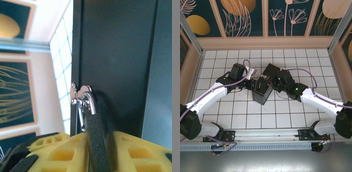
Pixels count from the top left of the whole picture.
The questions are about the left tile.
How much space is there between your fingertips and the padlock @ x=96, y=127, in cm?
2.2 centimeters
